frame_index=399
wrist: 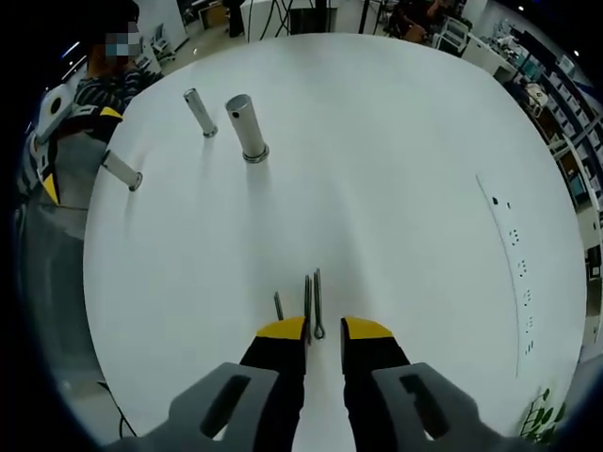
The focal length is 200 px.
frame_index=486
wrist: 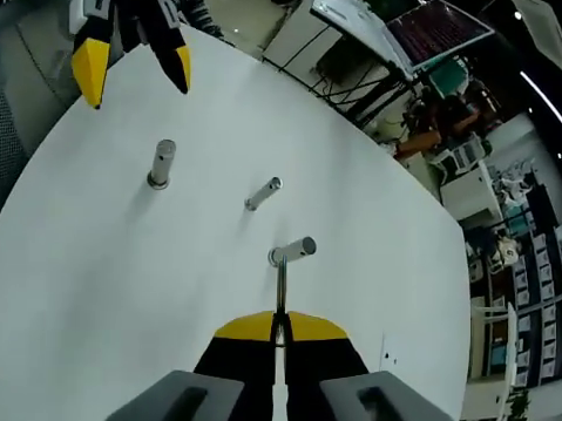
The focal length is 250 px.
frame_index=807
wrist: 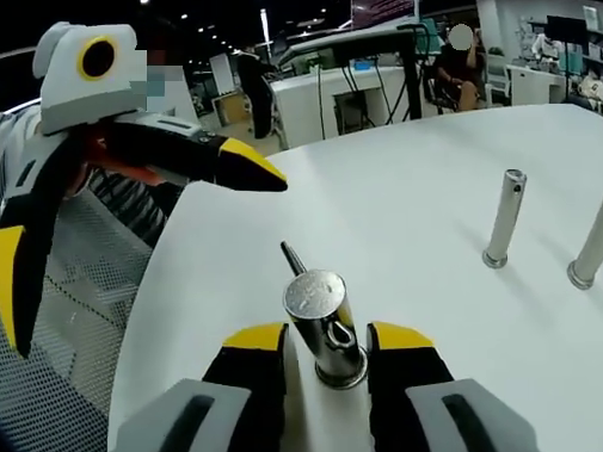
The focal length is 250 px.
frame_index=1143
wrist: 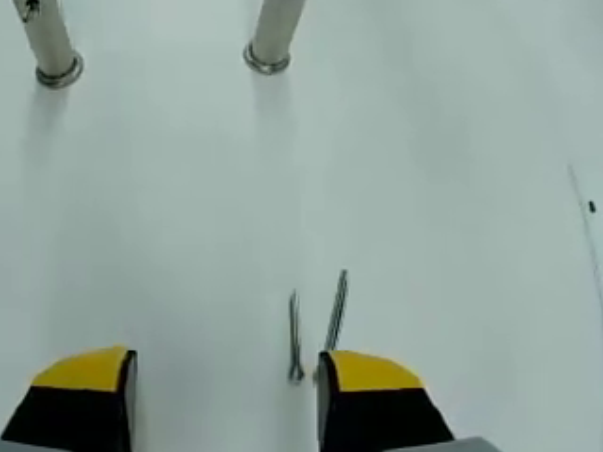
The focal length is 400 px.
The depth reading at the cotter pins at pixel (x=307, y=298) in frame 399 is 14 centimetres.
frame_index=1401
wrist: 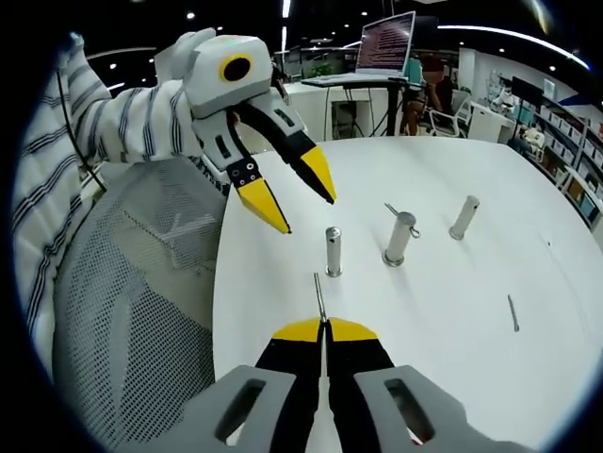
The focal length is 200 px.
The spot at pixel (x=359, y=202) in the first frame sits 16 centimetres from the camera.
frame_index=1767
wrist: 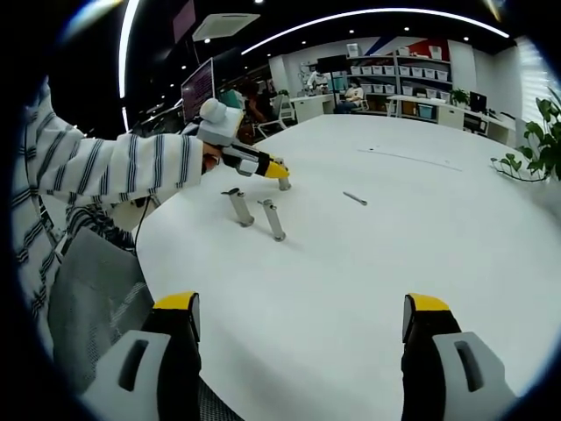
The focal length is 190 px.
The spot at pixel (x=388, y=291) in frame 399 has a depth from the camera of 14 centimetres.
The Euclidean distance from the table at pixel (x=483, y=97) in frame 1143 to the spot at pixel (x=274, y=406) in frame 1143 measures 24 centimetres.
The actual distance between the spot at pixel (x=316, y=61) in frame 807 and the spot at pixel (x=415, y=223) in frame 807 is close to 288 centimetres.
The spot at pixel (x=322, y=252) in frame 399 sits 15 centimetres from the camera.
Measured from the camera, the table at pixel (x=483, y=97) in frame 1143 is 26 centimetres away.
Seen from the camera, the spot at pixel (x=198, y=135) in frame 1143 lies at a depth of 18 centimetres.
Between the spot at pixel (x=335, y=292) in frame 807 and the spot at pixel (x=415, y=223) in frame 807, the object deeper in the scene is the spot at pixel (x=415, y=223) in frame 807.
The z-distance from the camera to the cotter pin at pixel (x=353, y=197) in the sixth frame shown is 31 centimetres.
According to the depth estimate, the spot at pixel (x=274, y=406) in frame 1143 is 16 centimetres from the camera.
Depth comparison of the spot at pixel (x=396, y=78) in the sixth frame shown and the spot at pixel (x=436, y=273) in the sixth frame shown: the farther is the spot at pixel (x=396, y=78) in the sixth frame shown.
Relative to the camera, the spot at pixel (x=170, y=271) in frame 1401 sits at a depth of 21 centimetres.
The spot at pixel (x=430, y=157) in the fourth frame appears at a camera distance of 22 centimetres.
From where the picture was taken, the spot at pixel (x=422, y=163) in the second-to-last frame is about 38 centimetres away.
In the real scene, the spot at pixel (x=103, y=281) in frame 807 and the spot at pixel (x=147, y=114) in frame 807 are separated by 16 centimetres, point to point.
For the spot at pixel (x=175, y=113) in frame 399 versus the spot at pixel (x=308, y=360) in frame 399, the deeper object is the spot at pixel (x=175, y=113) in frame 399.
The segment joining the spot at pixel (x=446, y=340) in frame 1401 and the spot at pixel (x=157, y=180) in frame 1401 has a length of 41 centimetres.
